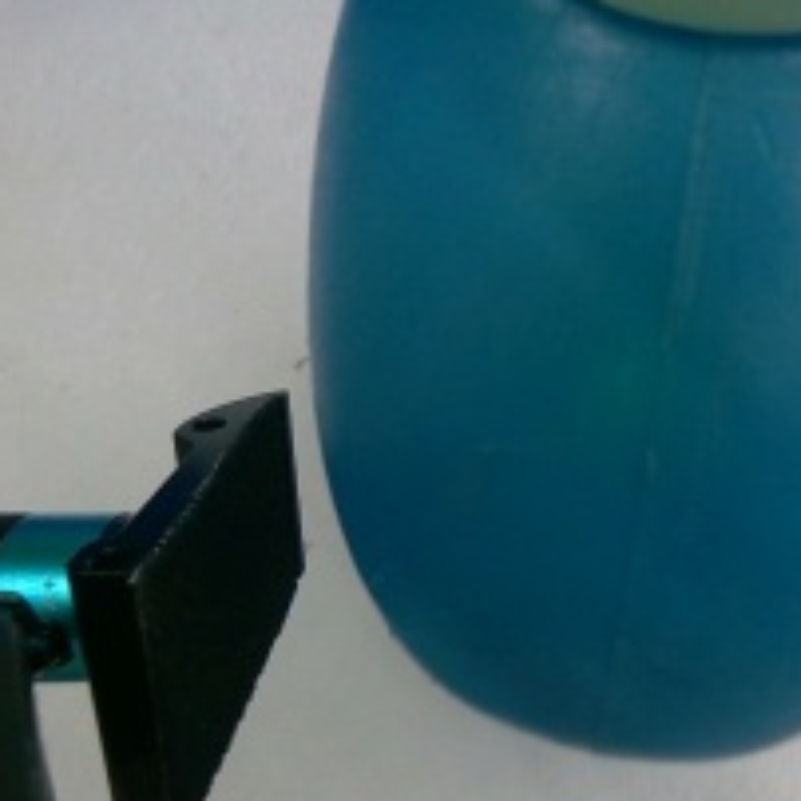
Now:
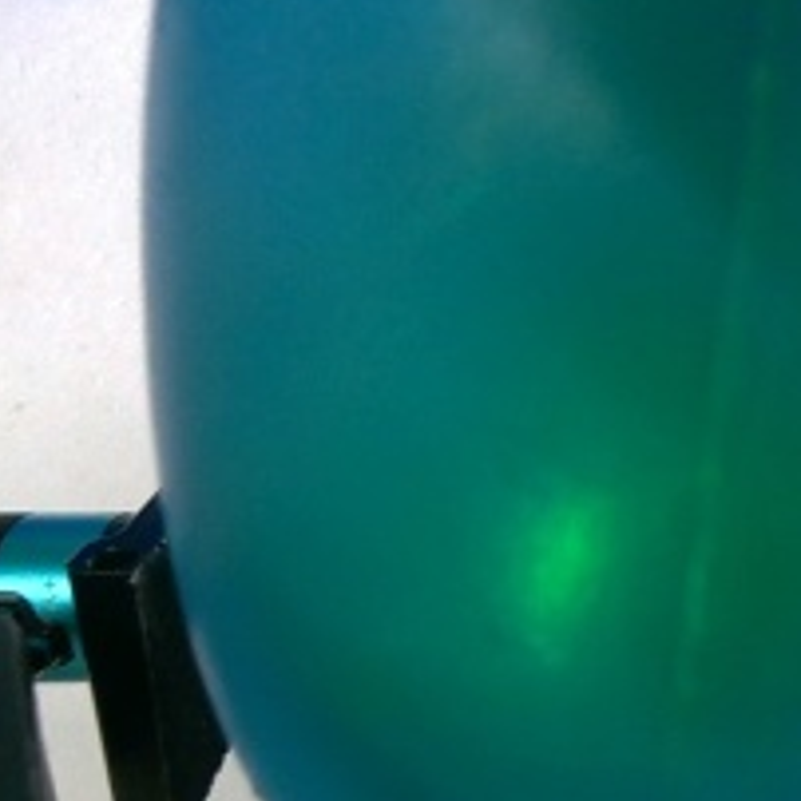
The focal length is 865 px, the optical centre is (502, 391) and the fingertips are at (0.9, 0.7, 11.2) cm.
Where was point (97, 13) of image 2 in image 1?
[147, 33]
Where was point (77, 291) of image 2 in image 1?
[121, 284]
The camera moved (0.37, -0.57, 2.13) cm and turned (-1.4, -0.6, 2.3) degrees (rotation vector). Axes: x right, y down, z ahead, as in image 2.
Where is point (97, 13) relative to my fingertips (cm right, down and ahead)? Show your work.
In image 1: (147, 33)
Lens distortion: small
With the camera's turn undone = (147, 33) rotated by (1.4, 0.6, -2.3) degrees = (139, 24)
Shift in x = 139 − 97 = 42 px
Pixels from centre = 139 − 502 = -363 px
Depth = (focal length × move right − pixels from centre × move ahead) / shift = (865 × 0.37 − (-363) × 2.13) / 42 = (320.05 − (-773.19)) / 42 = 1093.24 / 42 = 26.0 cm
Right of the camera ≈ -12.3 cm
Down from the camera ≈ -11.5 cm
Offset = (right, down, depth) − fingertips = (-12.3, -11.5, 26.0) − (0.9, 0.7, 11.2) = (-13.2, -12.2, 14.8) cm
Between the fingers? no
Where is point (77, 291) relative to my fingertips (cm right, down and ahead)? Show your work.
In image 1: (121, 284)
Lens distortion: small
With the camera's turn undone = (121, 284) rotated by (1.4, 0.6, -2.3) degrees = (126, 278)
Shift in x = 126 − 77 = 49 px
Pixels from centre = 126 − 502 = -376 px
Depth = (focal length × move right − pixels from centre × move ahead) / shift = (865 × 0.37 − (-376) × 2.13) / 49 = (320.05 − (-800.88)) / 49 = 1120.93 / 49 = 22.9 cm
Right of the camera = (x − centre x) × depth / focal length = (77 − 502) × 22.9 / 865 = -11.3 cm
Down from the camera = (y − centre y) × depth / focal length = (291 − 391) × 22.9 / 865 = -2.6 cm
Offset = (right, down, depth) − fingertips = (-11.3, -2.6, 22.9) − (0.9, 0.7, 11.2) = (-12.2, -3.3, 11.7) cm
Between the fingers? no
